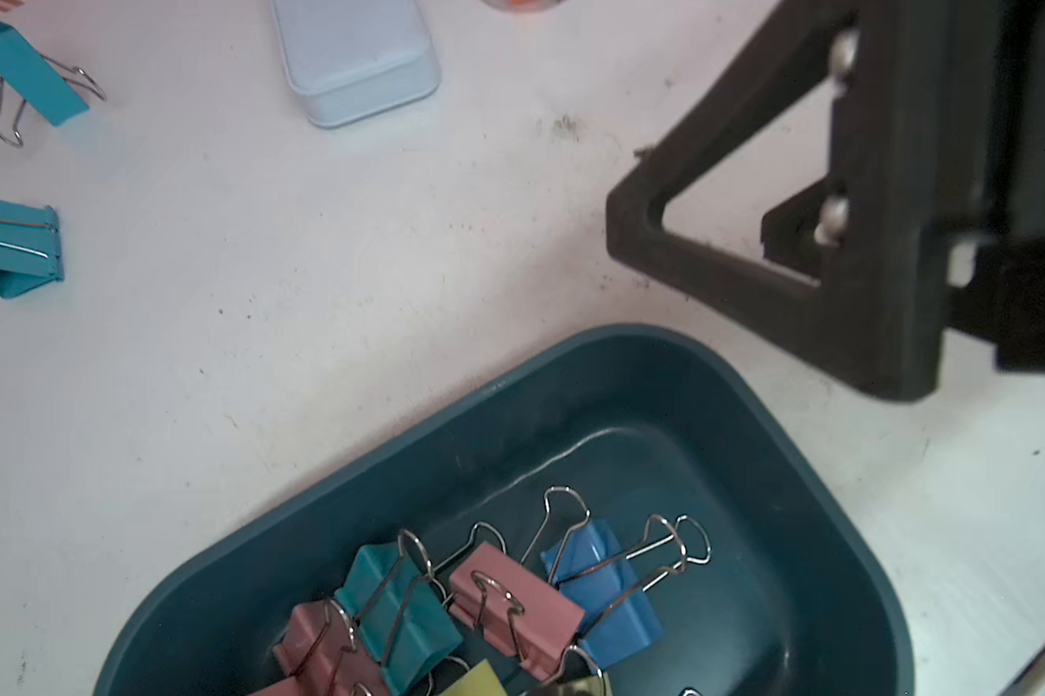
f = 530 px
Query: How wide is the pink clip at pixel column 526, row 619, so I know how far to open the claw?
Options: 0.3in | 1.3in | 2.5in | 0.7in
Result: 1.3in
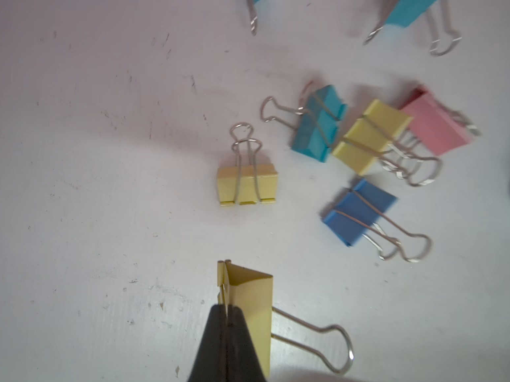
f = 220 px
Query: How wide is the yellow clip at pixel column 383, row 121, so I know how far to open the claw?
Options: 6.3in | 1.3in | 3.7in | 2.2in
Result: 1.3in
